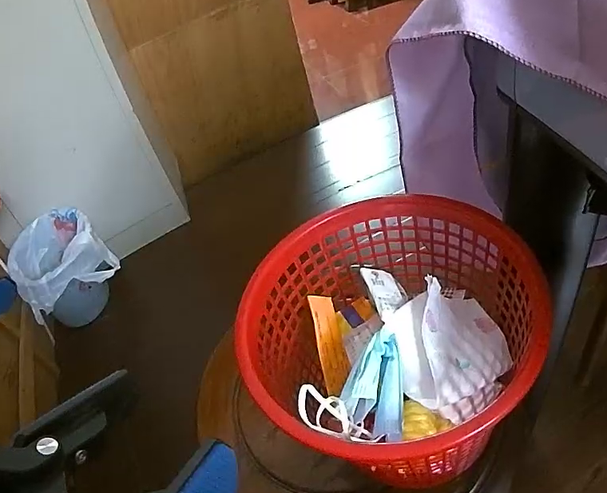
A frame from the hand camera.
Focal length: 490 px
- Let me know whether the point at (494, 249) is farther from the camera than 74 cm. (yes/no)
- No.
- Can you measure the point at (41, 130) to the point at (81, 460)?
- 112.3 cm.
- quick check: the point at (493, 237) or the point at (81, 460) closer to cam?
- The point at (81, 460).
- is the point at (146, 423) closer than 180 cm to the camera
(yes/no)
- Yes.
- Range to the point at (41, 130)?
- 103.2 cm.
- Is the point at (359, 7) or is the point at (128, 463) the farther one from the camera?
- The point at (359, 7).
- Roughly how far is the point at (146, 423) from the point at (493, 237) in the actual scene?
- 87.0 cm.
